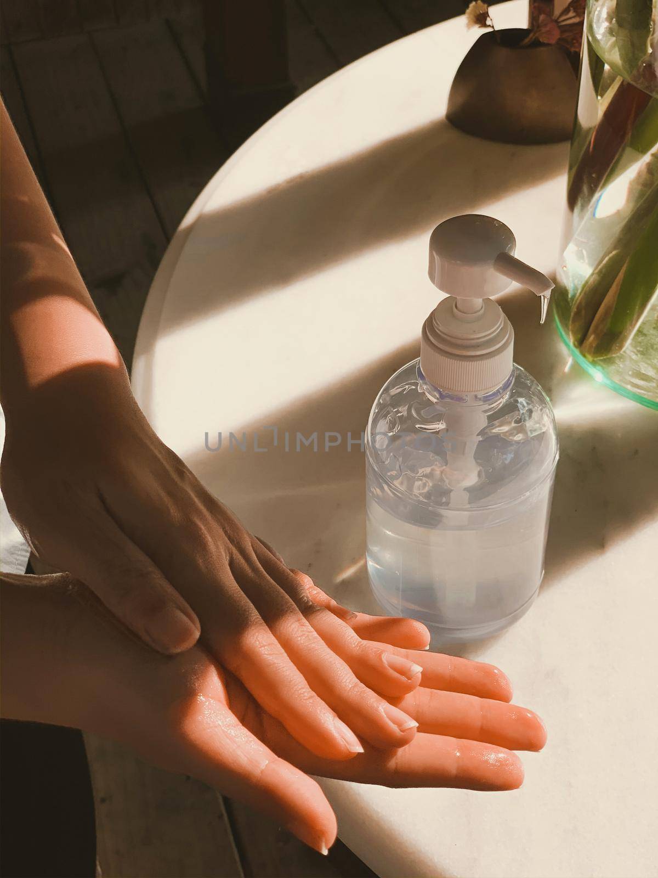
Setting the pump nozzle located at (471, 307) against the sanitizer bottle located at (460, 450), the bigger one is the sanitizer bottle.
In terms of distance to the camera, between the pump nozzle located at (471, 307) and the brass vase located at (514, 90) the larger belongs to the brass vase.
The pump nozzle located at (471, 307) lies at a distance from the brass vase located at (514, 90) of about 30 cm.
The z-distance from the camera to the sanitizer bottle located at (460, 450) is 55 cm.
